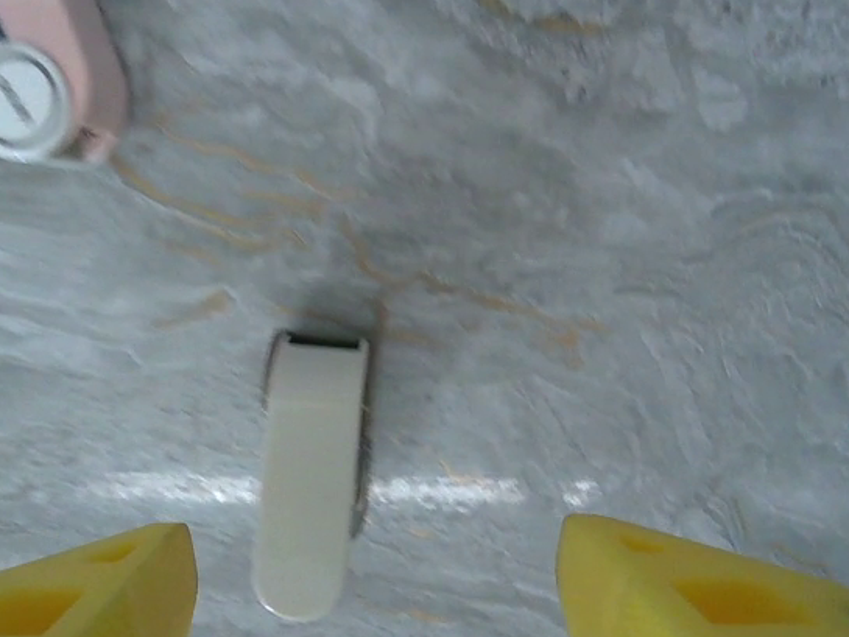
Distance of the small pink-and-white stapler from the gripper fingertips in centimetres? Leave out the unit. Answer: 13.3
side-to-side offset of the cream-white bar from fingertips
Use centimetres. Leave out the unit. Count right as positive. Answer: -1.4
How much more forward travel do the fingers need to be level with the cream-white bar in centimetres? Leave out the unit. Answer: 4.4
